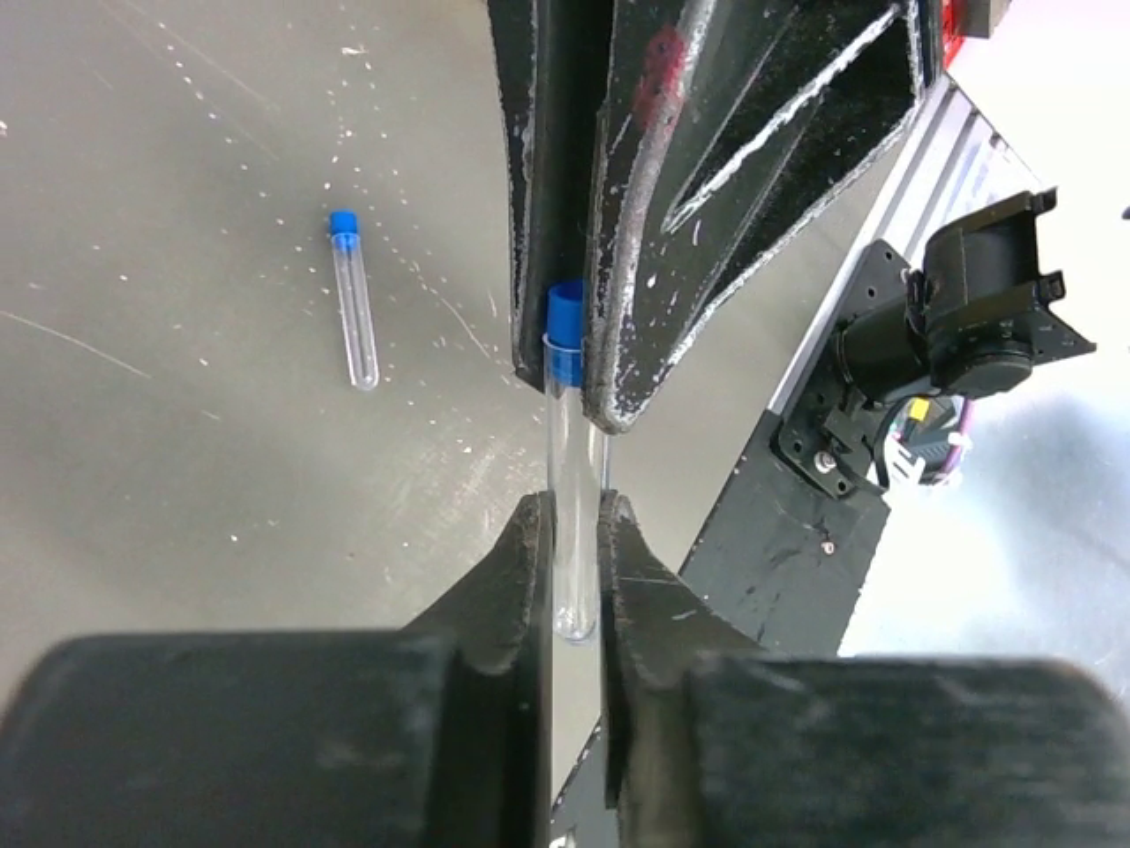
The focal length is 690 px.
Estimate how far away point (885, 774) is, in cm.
3.0
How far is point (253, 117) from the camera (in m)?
0.332
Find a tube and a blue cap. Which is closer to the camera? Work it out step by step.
Tube: at (578, 446), depth ≈ 13.2 cm
Blue cap: at (343, 221), depth ≈ 33.0 cm
Compare the depths: 13.2 < 33.0
Closer to the camera: tube
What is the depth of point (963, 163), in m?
0.579
